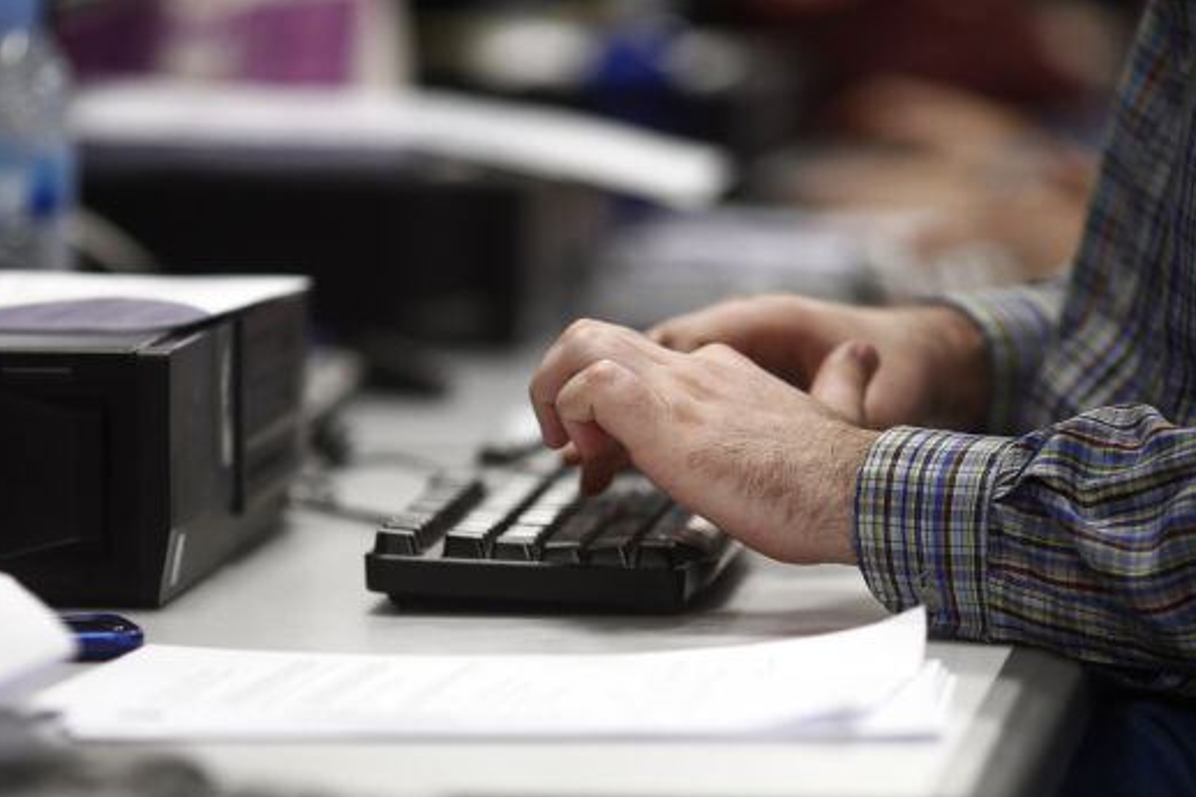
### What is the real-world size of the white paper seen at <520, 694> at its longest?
close to 0.340 m

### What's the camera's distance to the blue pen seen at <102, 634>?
It's about 1.109 m away.

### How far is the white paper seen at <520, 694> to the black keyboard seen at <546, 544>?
~0.152 m

